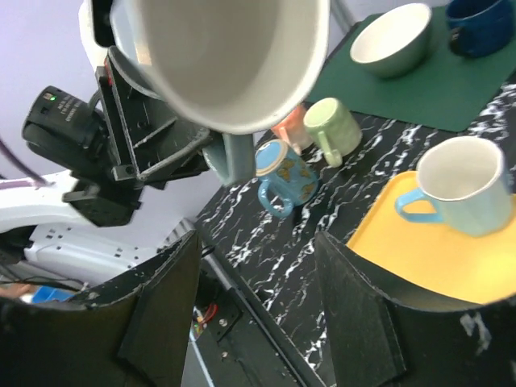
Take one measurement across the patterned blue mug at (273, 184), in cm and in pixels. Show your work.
True span ≈ 10.8 cm
Endpoints: (259, 199), (300, 158)
Apparent span = √((300 - 259)² + (199 - 158)²) = 58 px
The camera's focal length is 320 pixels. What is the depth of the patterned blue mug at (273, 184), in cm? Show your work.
Distance from the camera = focal length × true span / apparent span = 320 × 10.8 / 58 = 59.6 cm
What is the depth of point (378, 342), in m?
0.07
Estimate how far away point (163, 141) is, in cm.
21.3
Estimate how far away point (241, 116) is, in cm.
13.2
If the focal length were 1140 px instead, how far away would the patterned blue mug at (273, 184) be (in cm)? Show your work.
Distance from the camera = focal length × true span / apparent span = 1140 × 10.8 / 58 = 212.3 cm
